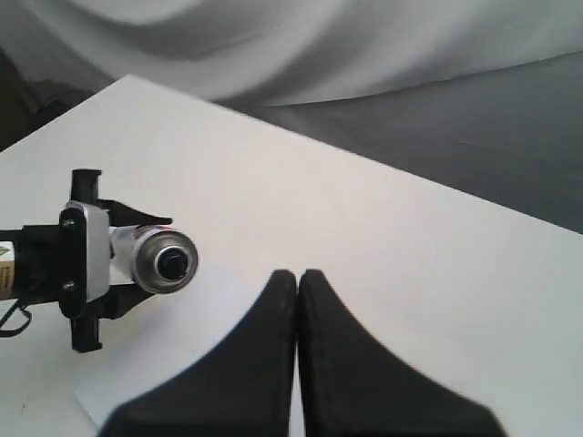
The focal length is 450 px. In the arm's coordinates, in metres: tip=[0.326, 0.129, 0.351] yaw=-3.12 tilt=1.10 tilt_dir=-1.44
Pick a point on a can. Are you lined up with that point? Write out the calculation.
Can: pixel (157, 255)
Going straight down, the gripper lands: below the image
Gap right in the image: about -0.155 m
Gap up in the image: about 0.172 m
Image right, in the arm's axes = (cos(yaw), sin(yaw)) = (cos(-3.12), sin(-3.12)) = (-1.000, -0.022)
Image up, in the arm's axes = (-sin(yaw), cos(yaw)) = (0.022, -1.000)
Move = gap right * image right + gap up * image up = -0.155 * (-1.000, -0.022) + 0.172 * (0.022, -1.000) = (0.159, -0.169) m
Goal = tip + move = (0.326, 0.129) + (0.159, -0.169) = (0.485, -0.040) m
Length of the move = sqrt(0.159^2 + (-0.169)^2) = 0.232 m
Lined up (within 0.02 m)? 0.232 >= 0.02, so no
